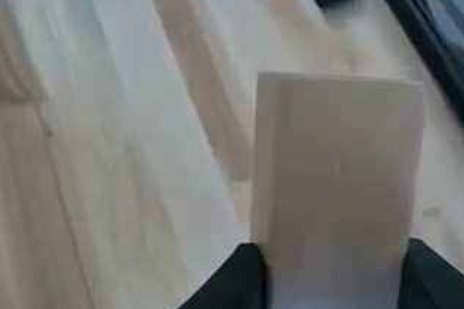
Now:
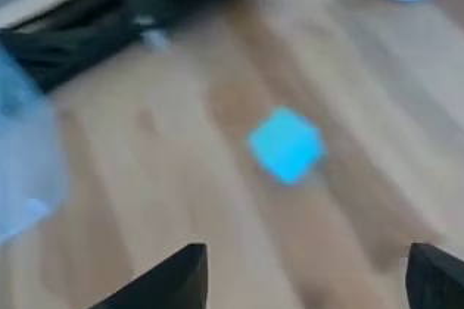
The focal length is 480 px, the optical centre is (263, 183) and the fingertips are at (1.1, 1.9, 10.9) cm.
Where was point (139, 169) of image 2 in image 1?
out of view
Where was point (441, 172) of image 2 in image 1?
[69, 52]
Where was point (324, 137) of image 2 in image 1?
out of view
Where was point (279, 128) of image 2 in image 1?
out of view
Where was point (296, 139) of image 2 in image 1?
out of view
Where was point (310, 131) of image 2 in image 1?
out of view
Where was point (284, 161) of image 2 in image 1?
out of view
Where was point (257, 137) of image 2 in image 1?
out of view
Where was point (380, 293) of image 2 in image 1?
out of view
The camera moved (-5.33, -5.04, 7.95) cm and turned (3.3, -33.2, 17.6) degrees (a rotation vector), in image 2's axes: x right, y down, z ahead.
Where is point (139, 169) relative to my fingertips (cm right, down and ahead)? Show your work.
Match in image 1: out of view, so can't triangulate
Estimated depth ≈ 35.1 cm
Right of the camera = (x - centre x) · depth / focal length = (139 - 263) · 35.1 / 480 = -9.1 cm
Down from the camera = (y - centre y) · depth / focal length = (169 - 183) · 35.1 / 480 = -1.0 cm
Offset = (right, down, depth) - fingertips = (-9.1, -1.0, 35.1) - (1.1, 1.9, 10.9) = (-10.2, -2.9, 24.2) cm
Is that point where the fingertips would close? no
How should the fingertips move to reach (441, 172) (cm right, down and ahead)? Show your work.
Match in image 1: (69, 52)
Lens distortion: small
Without the rotation = (69, 52) rotated by (-3.3, 33.2, -17.6) degrees = (331, 108)
Parallax in x = 331 - 441 = -110 px
Pixels from centre = 331 - 263 = 68 px
Depth = (focal length · move right - pixels from centre · move ahead) / parallax = (480 · (-5.33) - 68 · 7.95) / (-110) = (-2558.4 - 540.6) / (-110) = -3099 / (-110) = 28.2 cm
Right of the camera = (x - centre x) · depth / focal length = (441 - 263) · 28.2 / 480 = 10.5 cm
Down from the camera = (y - centre y) · depth / focal length = (172 - 183) · 28.2 / 480 = -0.6 cm
Offset = (right, down, depth) - fingertips = (10.5, -0.6, 28.2) - (1.1, 1.9, 10.9) = (9.4, -2.5, 17.3) cm
Is that point where the fingertips would close? no
